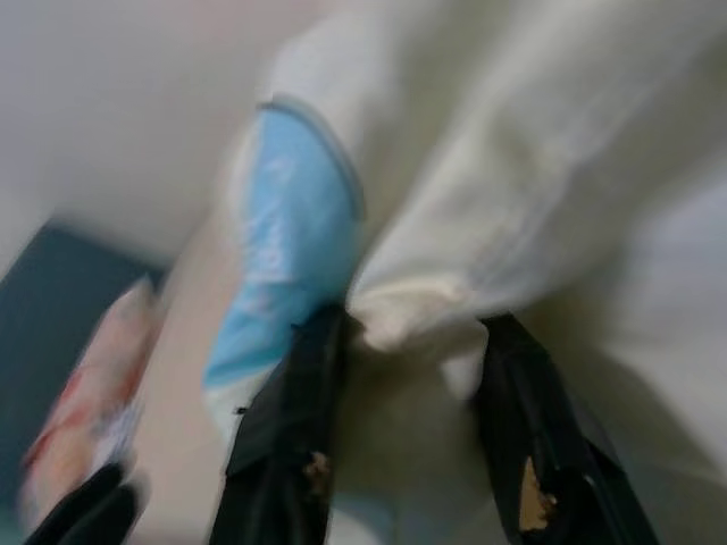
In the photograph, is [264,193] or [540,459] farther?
[264,193]

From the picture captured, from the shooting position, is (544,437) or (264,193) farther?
(264,193)

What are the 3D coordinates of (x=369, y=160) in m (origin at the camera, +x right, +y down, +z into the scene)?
(0.001, -0.019, 0.082)

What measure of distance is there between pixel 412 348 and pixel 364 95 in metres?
0.05

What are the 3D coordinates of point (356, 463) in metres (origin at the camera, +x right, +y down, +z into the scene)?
(-0.001, 0.035, 0.084)

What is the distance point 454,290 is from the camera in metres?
0.08

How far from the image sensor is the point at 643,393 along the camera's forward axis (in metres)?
0.08

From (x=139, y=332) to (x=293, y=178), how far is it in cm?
94.2

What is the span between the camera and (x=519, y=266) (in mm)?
78

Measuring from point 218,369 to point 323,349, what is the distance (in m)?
0.04

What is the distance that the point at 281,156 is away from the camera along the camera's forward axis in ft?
0.28

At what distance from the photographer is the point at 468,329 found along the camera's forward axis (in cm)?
8.1

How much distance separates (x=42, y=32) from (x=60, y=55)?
0.141 feet

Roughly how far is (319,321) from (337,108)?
0.04m

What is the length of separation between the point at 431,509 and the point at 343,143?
0.07m

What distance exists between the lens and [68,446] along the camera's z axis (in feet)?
2.79

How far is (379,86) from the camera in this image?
0.08m

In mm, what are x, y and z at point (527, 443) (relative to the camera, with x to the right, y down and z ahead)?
(25, 26, 69)

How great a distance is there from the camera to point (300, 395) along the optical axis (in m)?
0.07

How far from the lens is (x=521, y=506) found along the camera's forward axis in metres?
0.07

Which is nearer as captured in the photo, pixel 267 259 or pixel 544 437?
pixel 544 437
